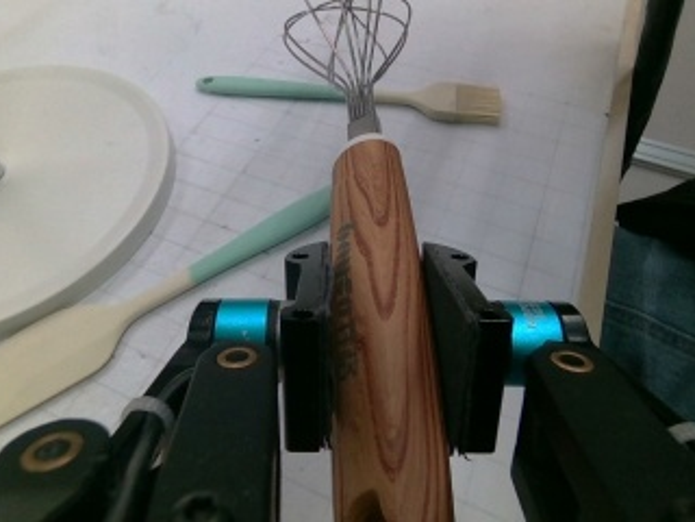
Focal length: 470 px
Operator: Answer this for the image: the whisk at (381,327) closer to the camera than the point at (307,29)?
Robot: Yes
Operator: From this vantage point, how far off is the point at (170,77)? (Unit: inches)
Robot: 12.9
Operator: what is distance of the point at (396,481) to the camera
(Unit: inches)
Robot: 2.5
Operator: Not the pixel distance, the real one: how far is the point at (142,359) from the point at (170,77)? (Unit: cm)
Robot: 21.2
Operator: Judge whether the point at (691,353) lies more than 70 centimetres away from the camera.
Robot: No
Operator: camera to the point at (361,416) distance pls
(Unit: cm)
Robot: 7.1
